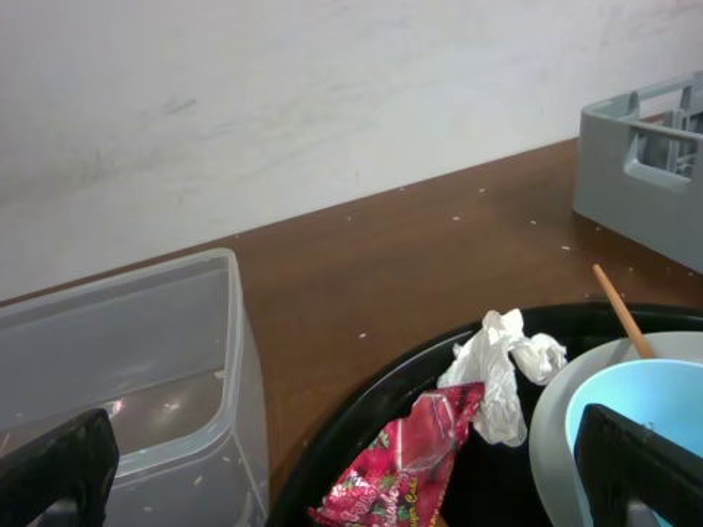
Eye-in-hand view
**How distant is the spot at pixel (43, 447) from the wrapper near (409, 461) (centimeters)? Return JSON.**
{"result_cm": 23.3}

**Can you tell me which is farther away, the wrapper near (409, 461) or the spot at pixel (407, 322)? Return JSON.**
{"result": "spot at pixel (407, 322)"}

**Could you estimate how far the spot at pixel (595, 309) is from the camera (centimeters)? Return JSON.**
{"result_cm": 33.4}

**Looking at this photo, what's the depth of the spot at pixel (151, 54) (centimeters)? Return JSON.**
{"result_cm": 52.0}

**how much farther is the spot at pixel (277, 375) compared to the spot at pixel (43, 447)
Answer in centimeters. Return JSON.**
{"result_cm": 30.5}

